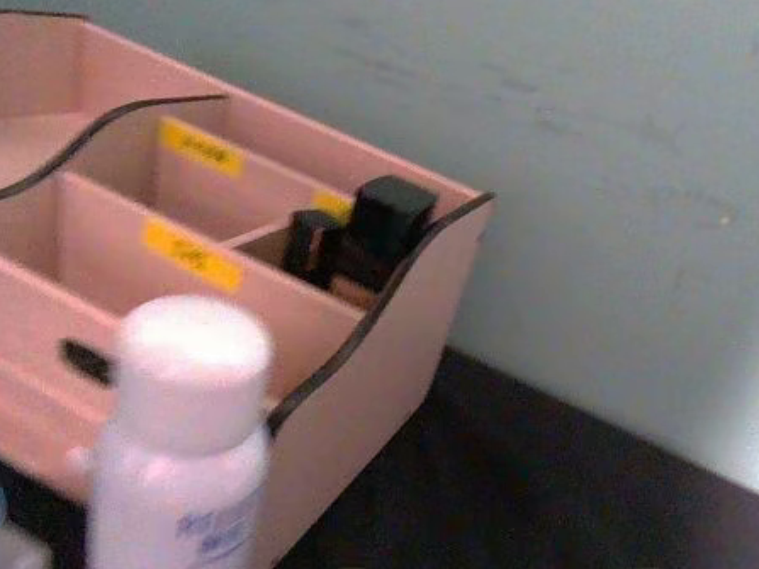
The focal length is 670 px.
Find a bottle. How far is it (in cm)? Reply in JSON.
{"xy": [180, 447], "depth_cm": 15.8}
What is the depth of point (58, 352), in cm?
25.9
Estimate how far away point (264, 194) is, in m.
0.33
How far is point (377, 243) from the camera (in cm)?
27.9
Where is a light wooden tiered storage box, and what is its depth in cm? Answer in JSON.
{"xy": [106, 179], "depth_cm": 32.1}
